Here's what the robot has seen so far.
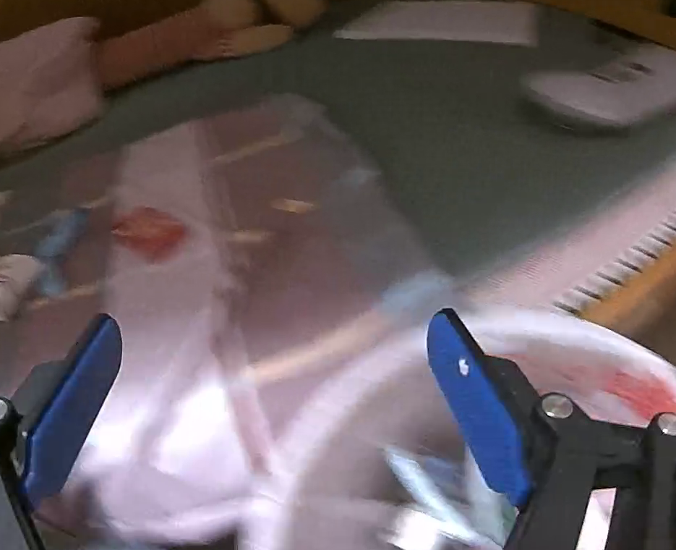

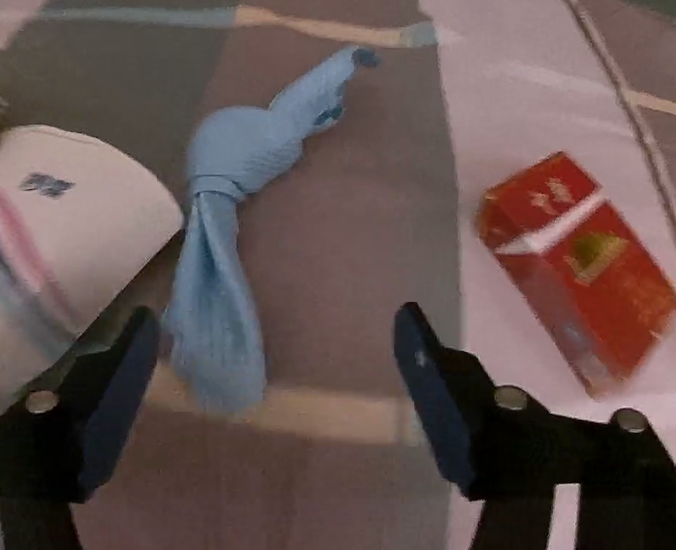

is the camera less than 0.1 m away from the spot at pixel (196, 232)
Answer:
no
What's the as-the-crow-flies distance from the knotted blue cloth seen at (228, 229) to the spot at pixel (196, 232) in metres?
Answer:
0.011 m
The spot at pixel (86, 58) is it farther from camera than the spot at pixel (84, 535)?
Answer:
yes
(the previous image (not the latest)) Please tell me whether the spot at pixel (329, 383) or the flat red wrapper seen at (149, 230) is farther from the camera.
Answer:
the flat red wrapper seen at (149, 230)
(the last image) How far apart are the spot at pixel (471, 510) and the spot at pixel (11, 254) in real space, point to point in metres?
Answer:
0.163 m
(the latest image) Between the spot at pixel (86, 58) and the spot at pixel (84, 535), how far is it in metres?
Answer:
0.233 m
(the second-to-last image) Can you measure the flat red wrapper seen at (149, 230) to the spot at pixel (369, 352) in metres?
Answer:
0.334 m
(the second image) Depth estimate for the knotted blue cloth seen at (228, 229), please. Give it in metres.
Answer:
0.143 m
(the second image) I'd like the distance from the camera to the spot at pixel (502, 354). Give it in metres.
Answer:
0.155 m
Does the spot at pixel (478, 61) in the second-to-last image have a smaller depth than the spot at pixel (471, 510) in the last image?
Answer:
no
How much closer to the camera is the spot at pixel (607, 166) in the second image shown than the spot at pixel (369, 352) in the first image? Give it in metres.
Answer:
0.155 m
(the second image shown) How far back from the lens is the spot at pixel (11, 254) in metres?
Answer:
0.104 m
